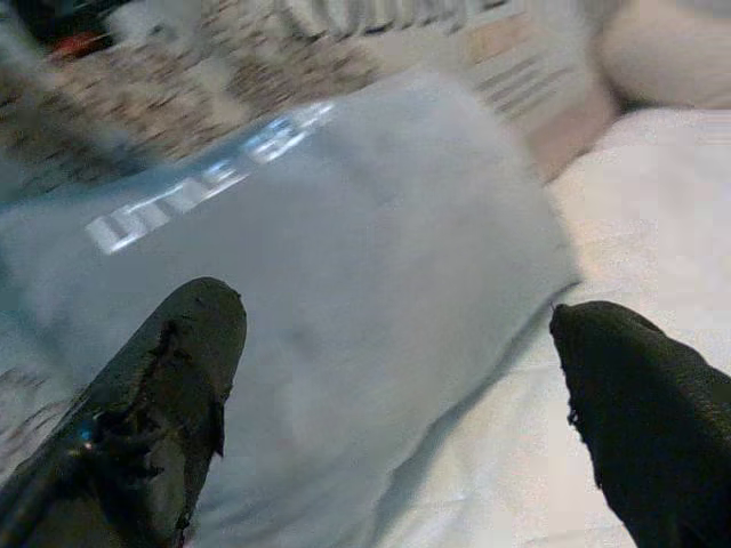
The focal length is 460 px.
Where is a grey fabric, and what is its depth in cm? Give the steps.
Pixel: (390, 251)
Endpoints: (243, 135), (373, 517)
Size in the image = sqrt((373 - 243)^2 + (517 - 135)^2) = 404 px
Real size ≈ 23.4 cm
Depth = focal length * real size / size in the image = 460 * 23.4 / 404 = 26.6 cm
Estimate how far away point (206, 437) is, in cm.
7.6
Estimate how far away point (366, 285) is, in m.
0.26
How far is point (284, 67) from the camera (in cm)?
38.8
